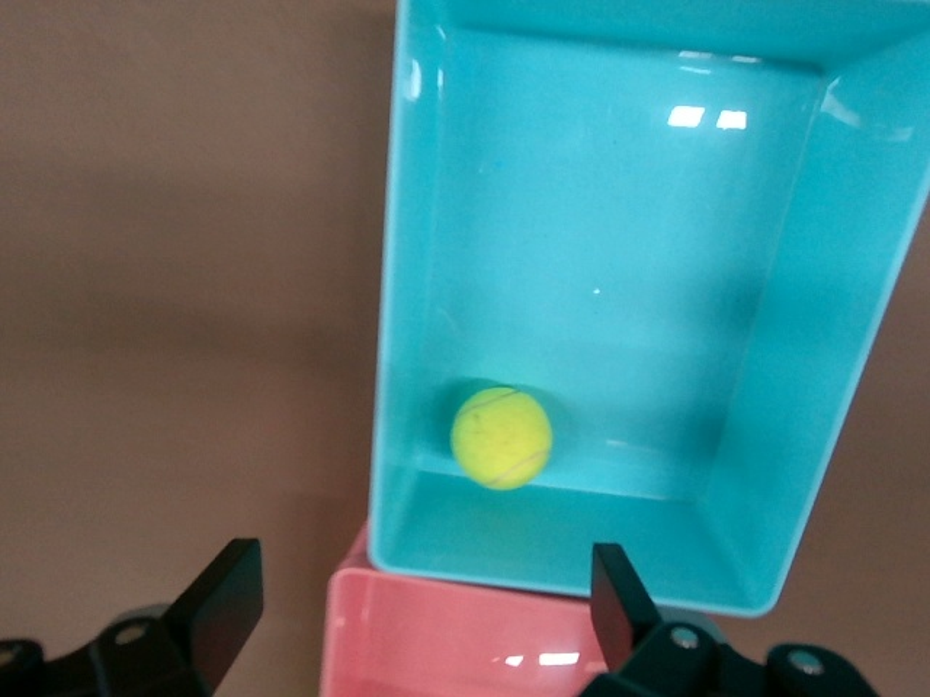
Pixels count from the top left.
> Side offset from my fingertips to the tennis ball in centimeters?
right: 3.3
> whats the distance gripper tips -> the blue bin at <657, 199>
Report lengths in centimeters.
26.6
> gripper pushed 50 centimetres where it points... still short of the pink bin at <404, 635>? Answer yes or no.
No
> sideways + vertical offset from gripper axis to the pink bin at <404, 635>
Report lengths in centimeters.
left: 4.0, then down: 21.3
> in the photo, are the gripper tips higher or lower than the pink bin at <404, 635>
Higher
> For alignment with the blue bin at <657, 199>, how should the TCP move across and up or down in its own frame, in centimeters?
right: 12.8, then up: 13.1
